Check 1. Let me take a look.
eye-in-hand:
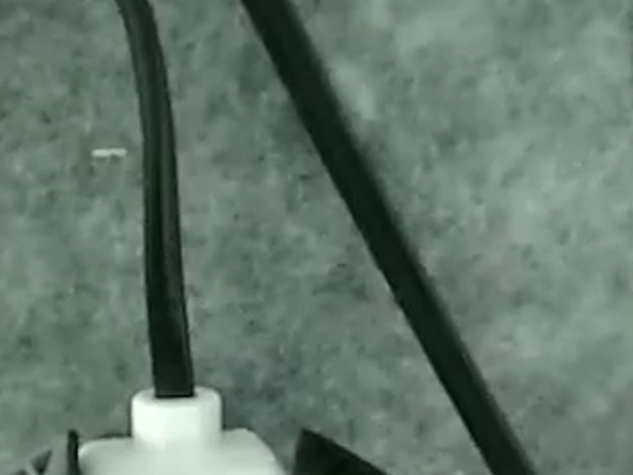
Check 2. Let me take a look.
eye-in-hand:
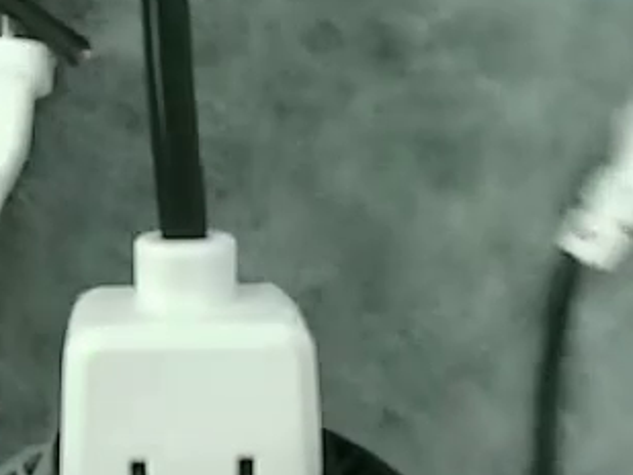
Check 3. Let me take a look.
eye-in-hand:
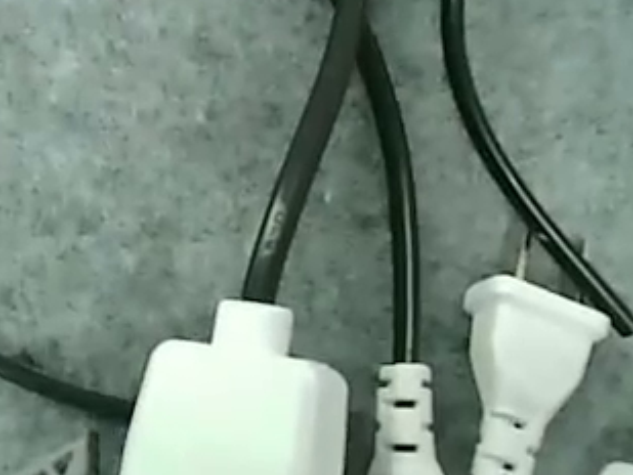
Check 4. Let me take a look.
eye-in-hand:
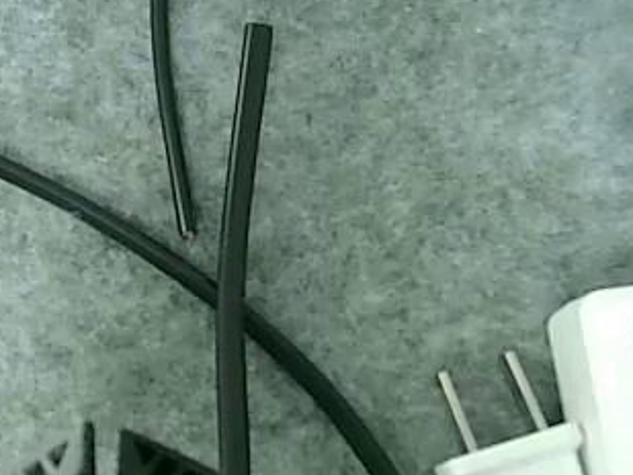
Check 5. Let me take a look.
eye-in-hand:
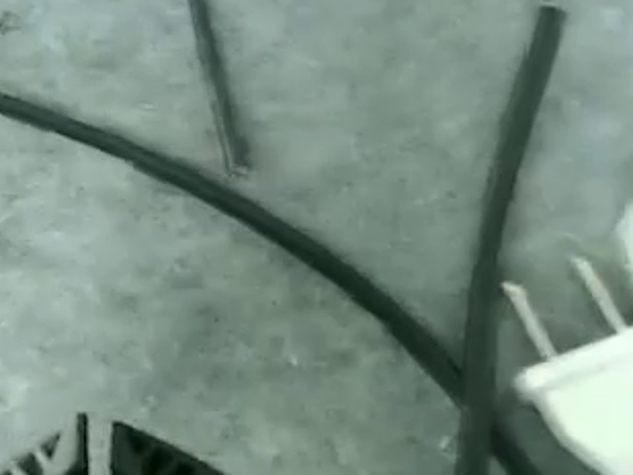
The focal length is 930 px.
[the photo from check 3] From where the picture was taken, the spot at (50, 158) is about 0.146 m away.
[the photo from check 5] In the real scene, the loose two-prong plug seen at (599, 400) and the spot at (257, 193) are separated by 0.063 m, point to point.
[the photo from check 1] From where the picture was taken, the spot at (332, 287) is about 0.119 m away.
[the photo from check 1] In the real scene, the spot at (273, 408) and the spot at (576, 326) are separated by 0.041 m, point to point.
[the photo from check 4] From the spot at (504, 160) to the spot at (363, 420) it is 0.052 m.
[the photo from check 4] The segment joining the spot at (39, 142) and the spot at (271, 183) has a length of 0.042 m.
